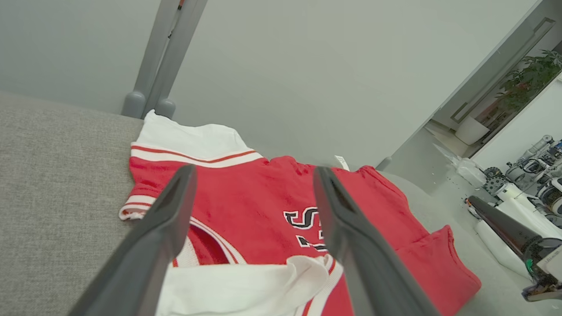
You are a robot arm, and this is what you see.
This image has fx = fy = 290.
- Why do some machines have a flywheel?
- A flywheel stores rotational energy and helps keep the machine's speed steady.
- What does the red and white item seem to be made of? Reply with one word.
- Fabric
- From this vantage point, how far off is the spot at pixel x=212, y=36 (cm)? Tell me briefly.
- Close to 56.6 cm.
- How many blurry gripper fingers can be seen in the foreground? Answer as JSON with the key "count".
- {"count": 2}
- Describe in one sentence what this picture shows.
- A red and white piece of clothing with dark lettering lies crumpled on a grey surface in front of two dark, blurry gripper fingers, with a pale panel behind it and some machinery off to the right.
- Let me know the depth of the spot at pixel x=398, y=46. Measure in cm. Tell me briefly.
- About 81.1 cm from the camera.
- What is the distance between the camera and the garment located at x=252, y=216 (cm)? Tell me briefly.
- 25.3 cm from the camera.
